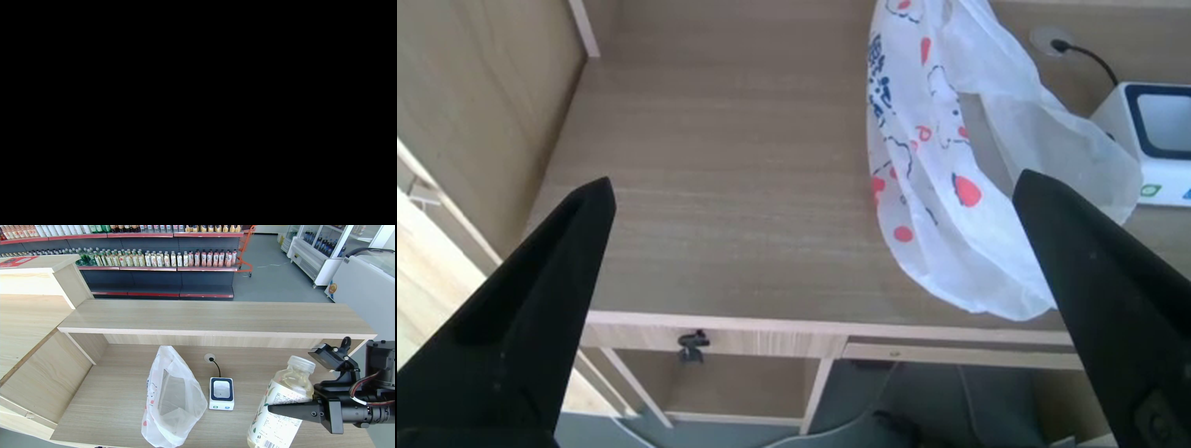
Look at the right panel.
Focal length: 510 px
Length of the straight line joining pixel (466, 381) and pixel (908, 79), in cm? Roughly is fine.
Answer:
That's roughly 44 cm.
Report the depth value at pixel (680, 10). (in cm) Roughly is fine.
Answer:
About 66 cm from the camera.
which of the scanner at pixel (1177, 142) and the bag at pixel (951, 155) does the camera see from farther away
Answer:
The scanner is farther.
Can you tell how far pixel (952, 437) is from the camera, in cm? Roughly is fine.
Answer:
Roughly 107 cm from the viewpoint.
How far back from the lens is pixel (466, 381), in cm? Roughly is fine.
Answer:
7 cm, roughly.
